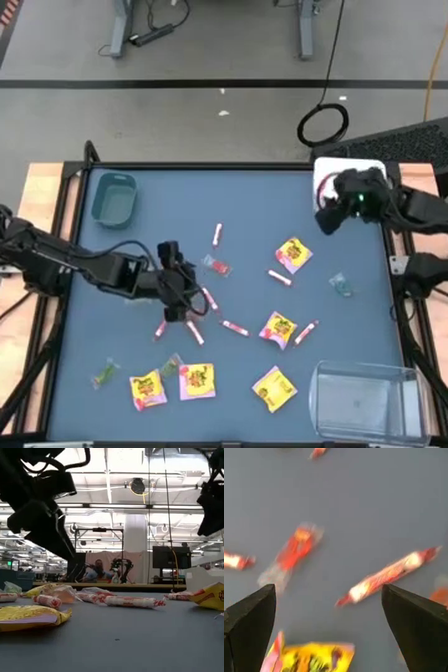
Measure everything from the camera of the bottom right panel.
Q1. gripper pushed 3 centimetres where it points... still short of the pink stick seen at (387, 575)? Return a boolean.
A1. true

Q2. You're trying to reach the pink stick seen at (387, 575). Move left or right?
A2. right

